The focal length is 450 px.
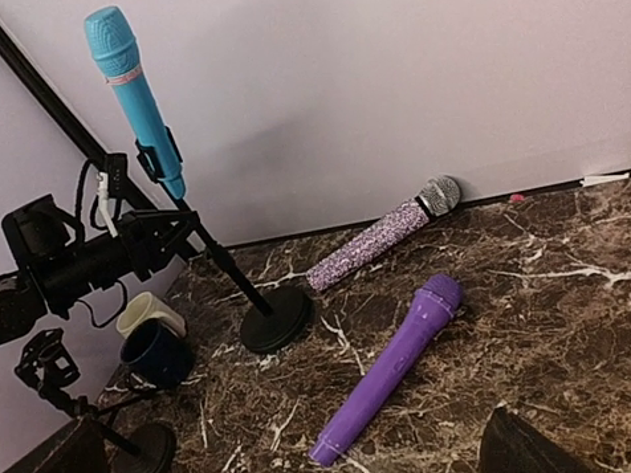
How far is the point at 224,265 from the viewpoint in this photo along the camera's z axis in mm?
576

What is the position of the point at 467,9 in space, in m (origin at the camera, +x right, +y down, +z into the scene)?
(0.164, -0.238, 0.424)

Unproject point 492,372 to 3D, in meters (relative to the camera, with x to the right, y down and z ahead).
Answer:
(0.168, 0.130, 0.397)

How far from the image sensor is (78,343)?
807 mm

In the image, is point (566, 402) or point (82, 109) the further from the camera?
point (82, 109)

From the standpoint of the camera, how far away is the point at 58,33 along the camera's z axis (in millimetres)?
671

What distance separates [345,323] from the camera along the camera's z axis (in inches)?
22.17

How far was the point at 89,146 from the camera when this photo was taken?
862mm

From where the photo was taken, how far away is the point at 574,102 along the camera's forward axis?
44.7 cm

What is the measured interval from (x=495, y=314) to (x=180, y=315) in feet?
1.905

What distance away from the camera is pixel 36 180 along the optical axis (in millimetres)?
783

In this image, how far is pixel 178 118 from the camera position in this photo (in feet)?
2.367

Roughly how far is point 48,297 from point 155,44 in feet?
1.327

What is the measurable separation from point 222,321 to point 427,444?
0.433 meters

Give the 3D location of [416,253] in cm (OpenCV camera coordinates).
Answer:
(13.2, 2.3, 58.1)

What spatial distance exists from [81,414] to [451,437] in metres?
0.442

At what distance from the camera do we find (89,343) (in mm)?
825

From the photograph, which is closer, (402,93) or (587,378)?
(587,378)

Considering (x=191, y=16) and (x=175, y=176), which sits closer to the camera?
(x=175, y=176)

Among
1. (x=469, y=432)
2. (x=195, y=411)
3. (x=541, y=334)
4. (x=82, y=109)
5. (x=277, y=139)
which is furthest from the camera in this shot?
(x=82, y=109)

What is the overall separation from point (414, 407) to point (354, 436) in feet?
0.212

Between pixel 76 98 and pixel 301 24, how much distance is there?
540mm

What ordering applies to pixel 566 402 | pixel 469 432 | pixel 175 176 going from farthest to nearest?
pixel 175 176 > pixel 469 432 > pixel 566 402
